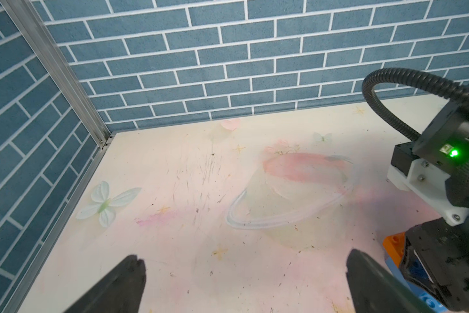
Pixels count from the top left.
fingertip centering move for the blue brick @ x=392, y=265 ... Right: 7.6 in / down: 7.1 in.
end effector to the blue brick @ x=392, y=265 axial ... 4.6 in.
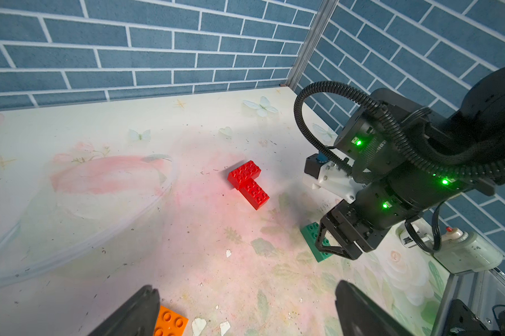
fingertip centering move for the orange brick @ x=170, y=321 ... Left: 3.6 in / down: 6.1 in.
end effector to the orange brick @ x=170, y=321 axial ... 2.6 in.
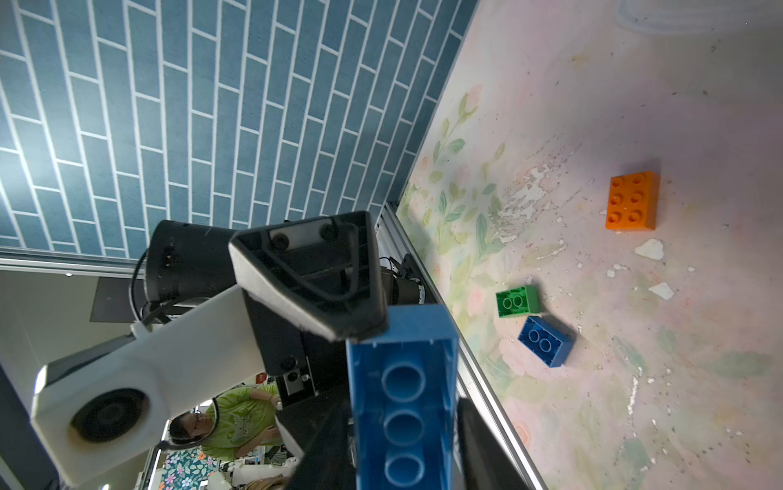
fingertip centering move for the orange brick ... Right: 8.6 in / up: 0.6 in.
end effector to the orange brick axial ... 7.4 in.
